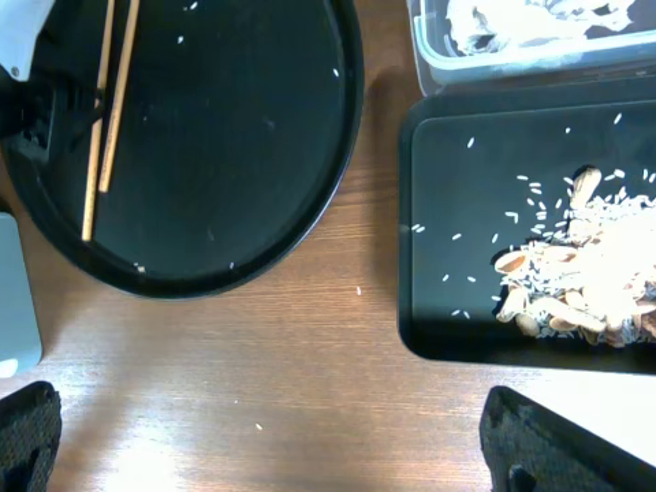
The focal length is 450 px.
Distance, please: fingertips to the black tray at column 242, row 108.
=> Roughly 32.7 cm
